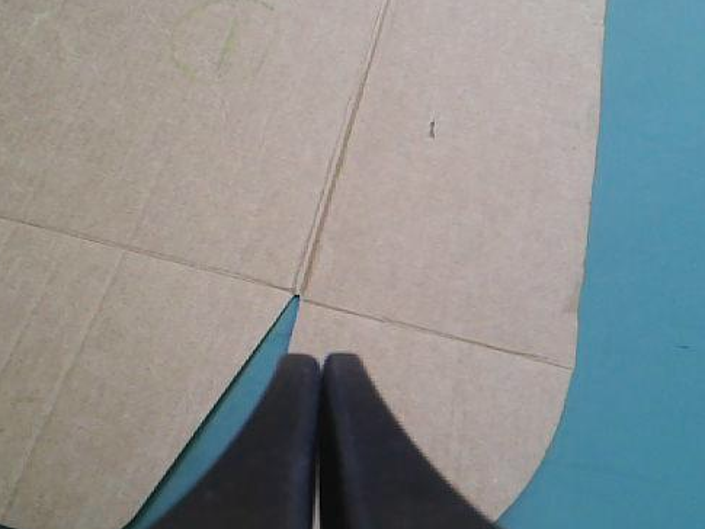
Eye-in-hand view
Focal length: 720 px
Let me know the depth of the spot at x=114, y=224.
0.257 m.

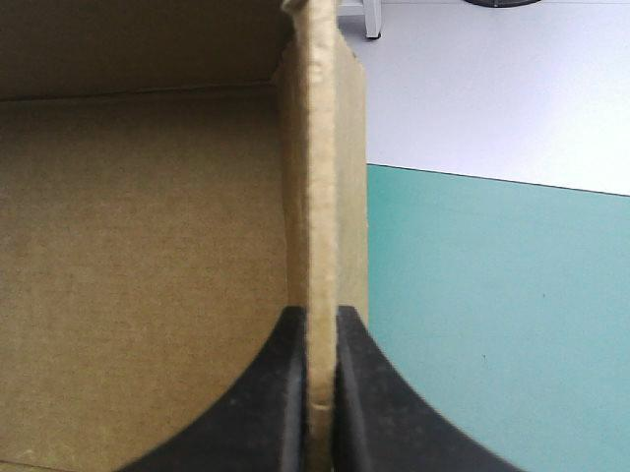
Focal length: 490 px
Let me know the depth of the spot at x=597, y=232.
0.536 m.

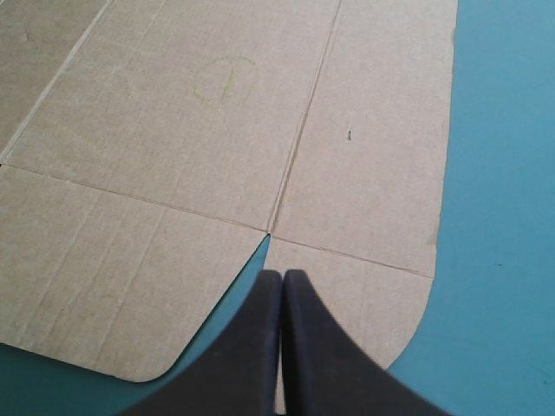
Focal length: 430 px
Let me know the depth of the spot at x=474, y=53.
0.328 m.

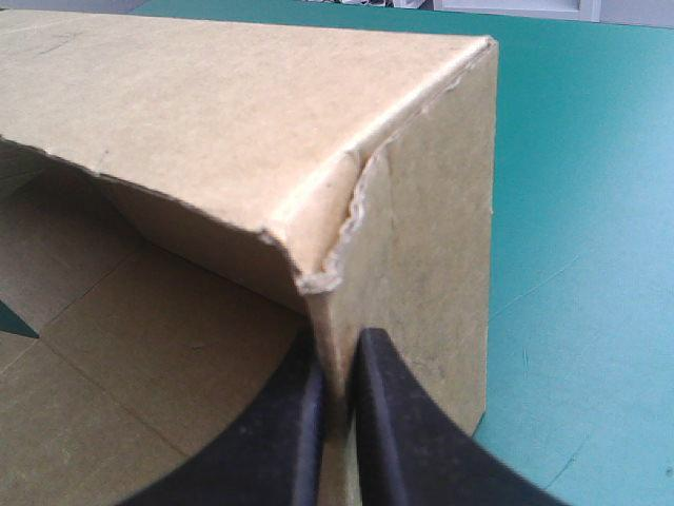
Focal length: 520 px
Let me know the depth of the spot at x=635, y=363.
0.252 m.

